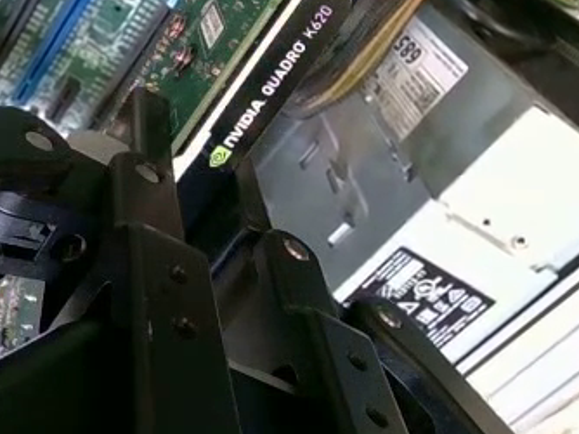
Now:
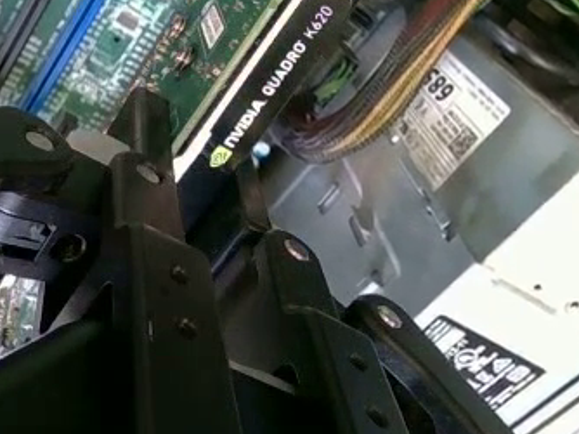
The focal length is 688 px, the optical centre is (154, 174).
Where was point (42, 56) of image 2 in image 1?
[48, 23]
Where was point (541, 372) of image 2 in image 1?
[491, 302]
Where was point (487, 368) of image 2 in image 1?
[444, 298]
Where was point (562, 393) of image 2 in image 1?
[510, 323]
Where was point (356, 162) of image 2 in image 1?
[333, 120]
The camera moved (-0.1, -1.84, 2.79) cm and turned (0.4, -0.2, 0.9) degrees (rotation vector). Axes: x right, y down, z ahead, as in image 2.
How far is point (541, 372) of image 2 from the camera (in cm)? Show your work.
In image 1: (491, 302)
Lens distortion: small
Without the rotation = (491, 302) rotated by (-0.4, 0.2, -0.9) degrees = (496, 302)
Shift in y = 302 - 372 = -70 px
Pixels from centre = 302 - 174 = 128 px
Depth = (focal length * move down - pixels from centre * move ahead) / shift = (688 * (-1.84) - 128 * 2.79) / (-70) = (-1265.92 - 357.12) / (-70) = -1623.04 / (-70) = 23.2 cm
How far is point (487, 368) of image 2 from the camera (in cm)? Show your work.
In image 1: (444, 298)
Lens distortion: small
Without the rotation = (444, 298) rotated by (-0.4, 0.2, -0.9) degrees = (449, 299)
Shift in y = 299 - 368 = -69 px
Pixels from centre = 299 - 174 = 125 px
Depth = (focal length * move down - pixels from centre * move ahead) / shift = (688 * (-1.84) - 125 * 2.79) / (-69) = (-1265.92 - 348.75) / (-69) = -1614.67 / (-69) = 23.4 cm
